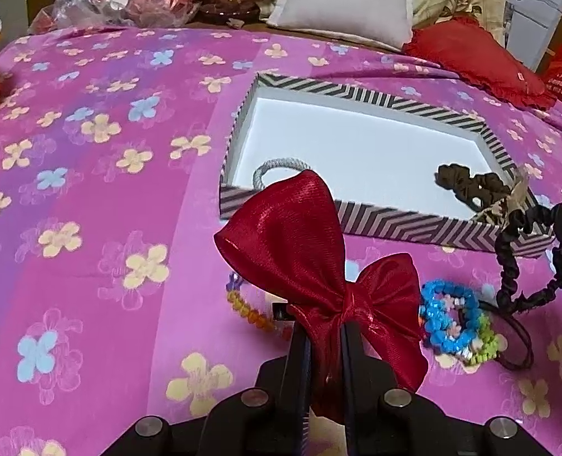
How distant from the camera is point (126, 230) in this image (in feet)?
0.86

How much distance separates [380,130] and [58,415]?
1.434 feet

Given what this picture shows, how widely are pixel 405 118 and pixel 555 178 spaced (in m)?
0.29

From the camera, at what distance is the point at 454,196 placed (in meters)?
0.34

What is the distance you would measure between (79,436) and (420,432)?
19.5 cm

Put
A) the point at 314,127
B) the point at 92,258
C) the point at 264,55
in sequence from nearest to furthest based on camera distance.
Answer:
the point at 92,258, the point at 314,127, the point at 264,55

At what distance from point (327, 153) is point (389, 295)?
0.811 feet

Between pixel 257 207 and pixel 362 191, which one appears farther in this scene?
pixel 362 191

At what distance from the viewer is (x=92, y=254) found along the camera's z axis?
241 millimetres

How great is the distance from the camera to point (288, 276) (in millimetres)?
111

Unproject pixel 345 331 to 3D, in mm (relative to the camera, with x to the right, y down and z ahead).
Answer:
(21, 34, 108)

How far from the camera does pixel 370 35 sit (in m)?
0.81

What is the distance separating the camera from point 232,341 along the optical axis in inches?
8.24

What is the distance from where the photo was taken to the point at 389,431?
0.07m

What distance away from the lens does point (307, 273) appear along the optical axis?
0.12 m

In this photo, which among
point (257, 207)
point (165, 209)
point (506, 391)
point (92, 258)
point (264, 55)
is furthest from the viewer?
point (264, 55)

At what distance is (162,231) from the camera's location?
0.869 feet

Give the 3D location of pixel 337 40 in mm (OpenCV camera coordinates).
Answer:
(137, -508, 815)

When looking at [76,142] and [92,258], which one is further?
[76,142]

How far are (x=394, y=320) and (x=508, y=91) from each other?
0.78m

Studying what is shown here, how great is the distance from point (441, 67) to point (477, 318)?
0.68m

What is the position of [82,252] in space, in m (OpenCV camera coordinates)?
(-0.160, 0.017, 0.241)

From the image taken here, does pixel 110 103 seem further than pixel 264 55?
No
